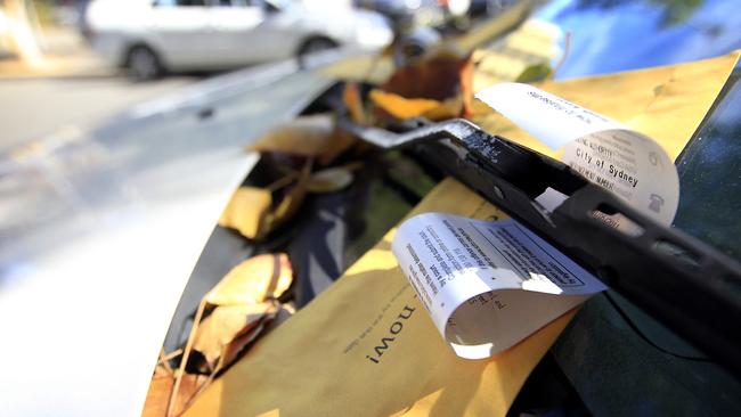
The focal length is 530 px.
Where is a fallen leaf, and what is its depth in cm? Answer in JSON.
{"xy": [306, 138], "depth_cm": 46.2}
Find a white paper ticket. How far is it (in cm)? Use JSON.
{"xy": [487, 279], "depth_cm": 23.3}
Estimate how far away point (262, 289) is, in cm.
32.7
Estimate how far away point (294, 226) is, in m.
0.401
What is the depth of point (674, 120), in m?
0.302
